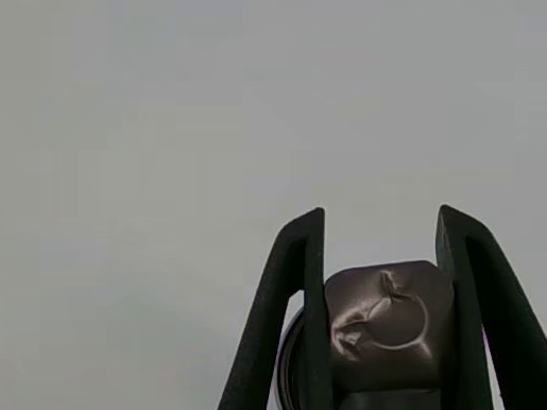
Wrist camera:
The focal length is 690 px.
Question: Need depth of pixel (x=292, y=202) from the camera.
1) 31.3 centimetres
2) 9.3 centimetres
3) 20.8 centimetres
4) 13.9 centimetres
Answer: 3

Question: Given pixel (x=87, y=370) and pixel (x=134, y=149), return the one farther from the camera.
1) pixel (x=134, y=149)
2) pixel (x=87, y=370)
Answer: 1

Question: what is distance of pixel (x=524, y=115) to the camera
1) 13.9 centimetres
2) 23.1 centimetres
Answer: 2

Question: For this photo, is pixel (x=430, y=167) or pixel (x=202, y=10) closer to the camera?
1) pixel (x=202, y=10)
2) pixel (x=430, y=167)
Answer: 2

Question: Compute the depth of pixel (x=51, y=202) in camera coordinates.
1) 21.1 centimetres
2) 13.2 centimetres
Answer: 1

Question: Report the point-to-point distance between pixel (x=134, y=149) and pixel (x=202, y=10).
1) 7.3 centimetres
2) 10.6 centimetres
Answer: 1

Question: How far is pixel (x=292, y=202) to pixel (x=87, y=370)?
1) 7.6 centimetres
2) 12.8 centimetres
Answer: 1

